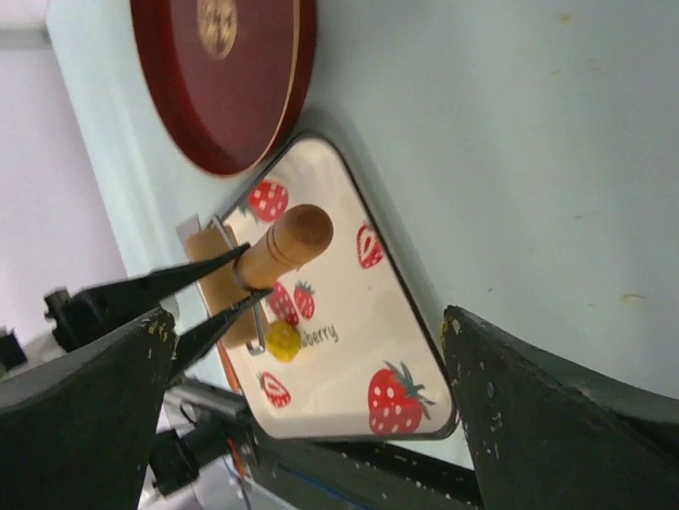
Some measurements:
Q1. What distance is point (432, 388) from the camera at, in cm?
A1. It's about 37 cm away.

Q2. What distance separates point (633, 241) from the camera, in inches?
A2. I'd estimate 10 in.

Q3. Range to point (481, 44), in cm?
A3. Point (481, 44) sits about 27 cm away.

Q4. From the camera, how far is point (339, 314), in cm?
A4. The camera is 43 cm from point (339, 314).

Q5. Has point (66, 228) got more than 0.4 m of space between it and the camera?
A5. yep

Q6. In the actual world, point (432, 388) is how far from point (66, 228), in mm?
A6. Roughly 811 mm.

